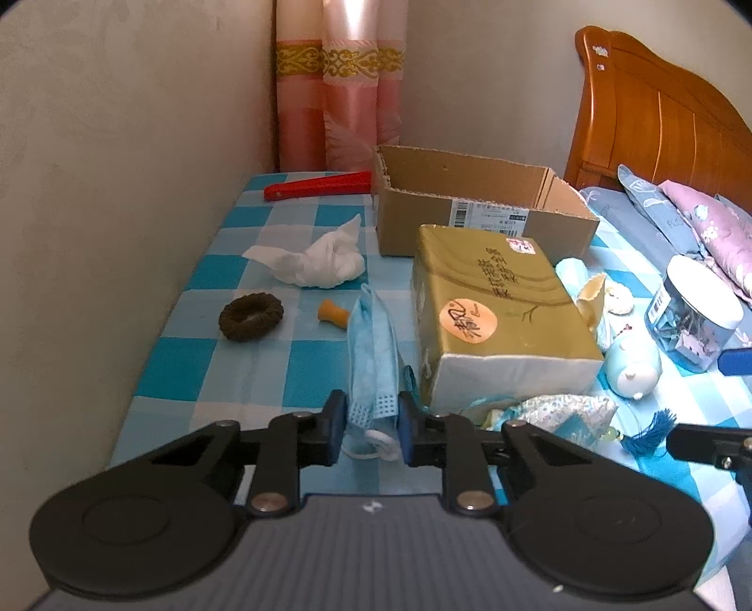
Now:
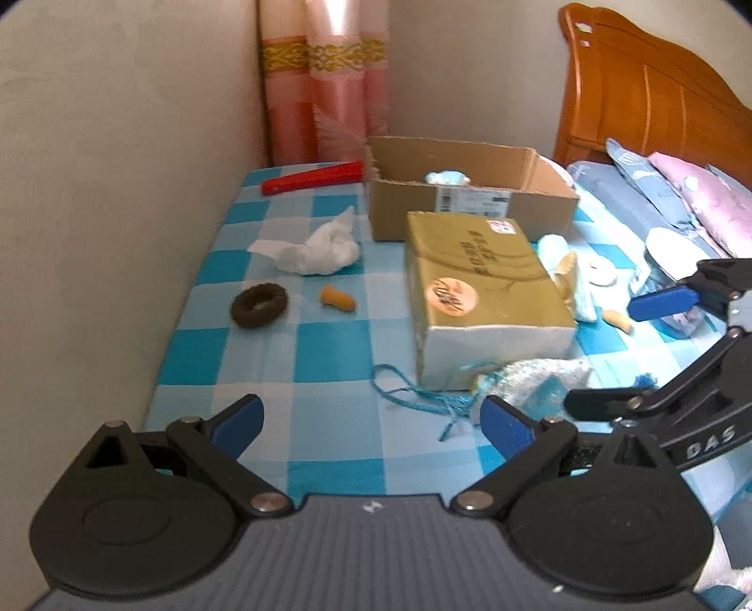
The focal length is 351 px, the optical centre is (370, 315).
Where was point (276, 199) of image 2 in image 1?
[279, 205]
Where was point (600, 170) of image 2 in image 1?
[610, 197]
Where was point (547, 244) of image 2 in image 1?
[567, 268]
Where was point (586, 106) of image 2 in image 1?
[599, 130]
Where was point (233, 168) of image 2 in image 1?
[236, 170]
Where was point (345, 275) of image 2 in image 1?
[347, 289]
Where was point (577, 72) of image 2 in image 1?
[591, 95]
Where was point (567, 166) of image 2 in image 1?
[578, 190]
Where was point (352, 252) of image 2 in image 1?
[356, 265]
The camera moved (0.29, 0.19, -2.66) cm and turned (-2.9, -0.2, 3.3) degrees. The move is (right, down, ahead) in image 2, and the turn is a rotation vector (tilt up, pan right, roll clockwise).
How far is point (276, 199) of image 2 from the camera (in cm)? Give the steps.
Match in image 1: (279, 205)
Lens distortion: too large to triangulate
Estimated depth: about 42.2 cm
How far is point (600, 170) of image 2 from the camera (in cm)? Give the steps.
Match in image 1: (610, 197)
Lens distortion: too large to triangulate
Estimated depth: about 90.1 cm
